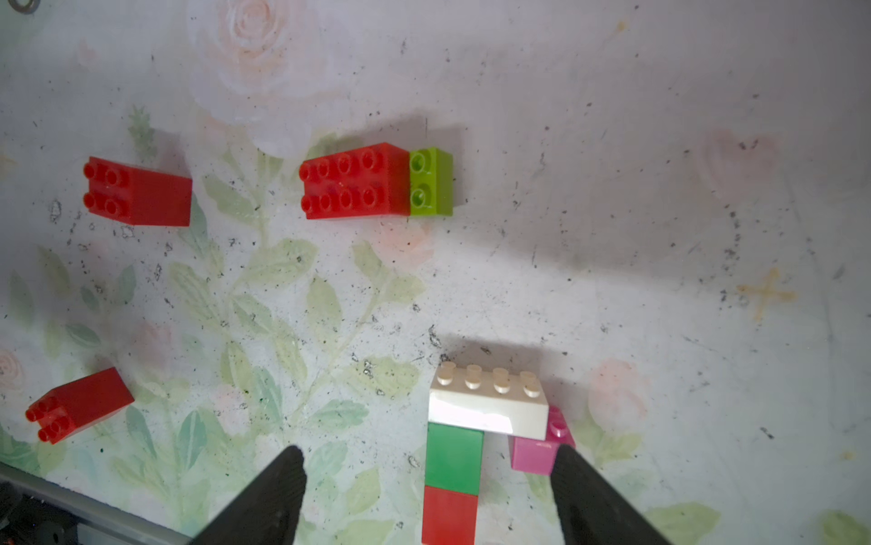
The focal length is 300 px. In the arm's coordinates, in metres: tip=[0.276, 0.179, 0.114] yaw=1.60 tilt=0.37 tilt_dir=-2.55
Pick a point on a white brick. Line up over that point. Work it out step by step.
White brick: at (487, 405)
Going straight down, the gripper lands at: (461, 343)
Error right in the image ~ 0.017 m
Error up in the image ~ -0.021 m
Image right, in the arm's axes = (cos(yaw), sin(yaw)) = (cos(1.60), sin(1.60)) = (-0.029, 1.000)
Image up, in the arm's axes = (-sin(yaw), cos(yaw)) = (-1.000, -0.029)
Move = error right * image right + error up * image up = 0.017 * (-0.029, 1.000) + (-0.021) * (-1.000, -0.029) = (0.021, 0.018) m
Target = tip + move = (0.276, 0.179) + (0.021, 0.018) = (0.297, 0.197) m
Length of the move = sqrt(0.021**2 + 0.018**2) = 0.028 m
Lined up before moving (within 0.02 m)? 0.028 >= 0.02, so no
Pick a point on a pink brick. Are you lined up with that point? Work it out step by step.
Pink brick: at (532, 453)
Going straight down, the gripper lands at: (461, 343)
Error right in the image ~ 0.042 m
Error up in the image ~ -0.044 m
Image right, in the arm's axes = (cos(yaw), sin(yaw)) = (cos(1.60), sin(1.60)) = (-0.029, 1.000)
Image up, in the arm's axes = (-sin(yaw), cos(yaw)) = (-1.000, -0.029)
Move = error right * image right + error up * image up = 0.042 * (-0.029, 1.000) + (-0.044) * (-1.000, -0.029) = (0.043, 0.043) m
Target = tip + move = (0.276, 0.179) + (0.043, 0.043) = (0.319, 0.222) m
Length of the move = sqrt(0.043**2 + 0.043**2) = 0.061 m
Lined up (within 0.02 m)? 0.061 >= 0.02, so no
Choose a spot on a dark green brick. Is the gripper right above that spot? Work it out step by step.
Dark green brick: at (453, 458)
Going straight down, the gripper lands at: (461, 343)
Error right in the image ~ -0.001 m
Error up in the image ~ -0.053 m
Image right, in the arm's axes = (cos(yaw), sin(yaw)) = (cos(1.60), sin(1.60)) = (-0.029, 1.000)
Image up, in the arm's axes = (-sin(yaw), cos(yaw)) = (-1.000, -0.029)
Move = error right * image right + error up * image up = -0.001 * (-0.029, 1.000) + (-0.053) * (-1.000, -0.029) = (0.053, 0.001) m
Target = tip + move = (0.276, 0.179) + (0.053, 0.001) = (0.329, 0.180) m
Length of the move = sqrt(0.053**2 + 0.001**2) = 0.053 m
Lined up (within 0.02 m)? 0.053 >= 0.02, so no
